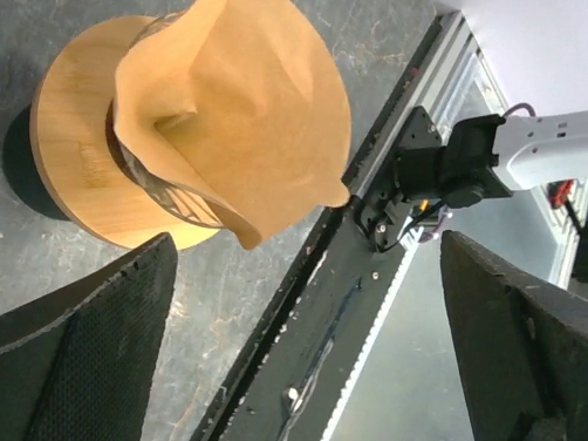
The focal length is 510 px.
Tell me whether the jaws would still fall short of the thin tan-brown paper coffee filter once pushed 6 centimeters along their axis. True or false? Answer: true
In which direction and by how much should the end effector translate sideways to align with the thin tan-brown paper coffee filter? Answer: 4.0 centimeters left
